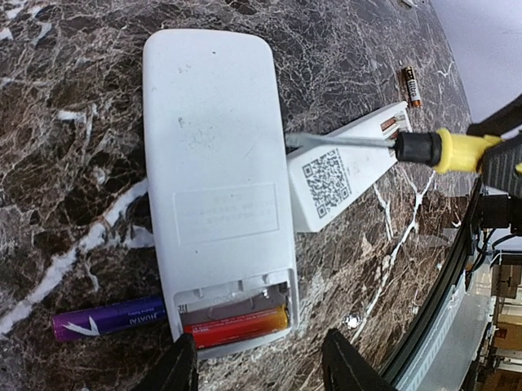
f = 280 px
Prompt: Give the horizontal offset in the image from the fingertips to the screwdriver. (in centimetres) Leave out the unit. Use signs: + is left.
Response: -7.3

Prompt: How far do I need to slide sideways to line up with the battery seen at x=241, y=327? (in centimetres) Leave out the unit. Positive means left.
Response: 0.7

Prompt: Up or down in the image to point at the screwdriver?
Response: up

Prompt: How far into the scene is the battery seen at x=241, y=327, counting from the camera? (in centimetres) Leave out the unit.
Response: 10.2

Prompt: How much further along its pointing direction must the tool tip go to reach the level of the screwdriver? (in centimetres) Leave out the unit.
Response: 3.2

